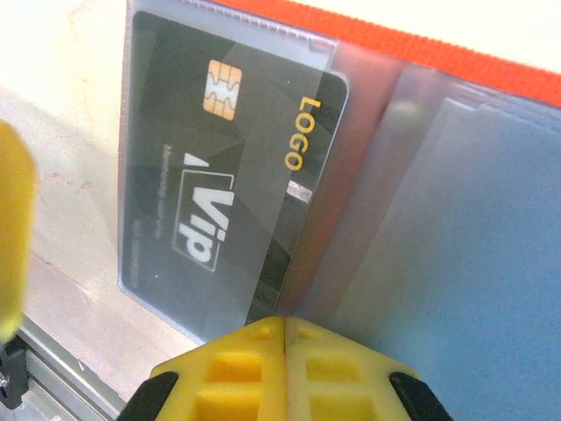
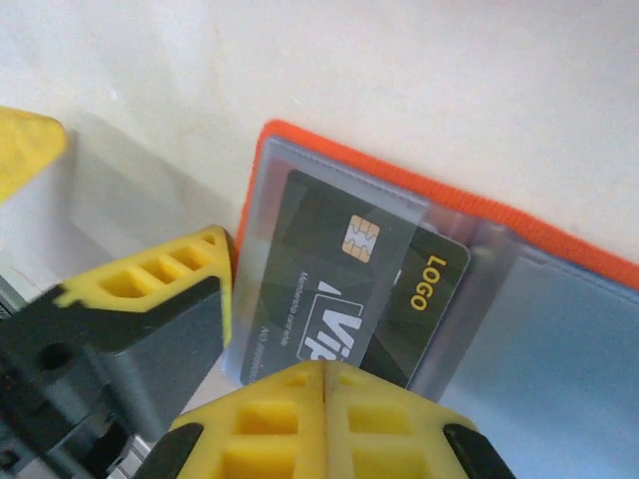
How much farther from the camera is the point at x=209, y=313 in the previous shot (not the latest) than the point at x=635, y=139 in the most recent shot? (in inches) 1.2 in
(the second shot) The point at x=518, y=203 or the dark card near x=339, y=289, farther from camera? the dark card near x=339, y=289
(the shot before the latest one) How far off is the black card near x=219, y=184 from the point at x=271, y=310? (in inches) 1.6 in
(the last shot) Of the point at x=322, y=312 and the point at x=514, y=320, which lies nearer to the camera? the point at x=514, y=320
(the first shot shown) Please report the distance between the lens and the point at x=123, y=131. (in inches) 4.2 in
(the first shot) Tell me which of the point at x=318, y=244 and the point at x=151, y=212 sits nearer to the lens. the point at x=318, y=244
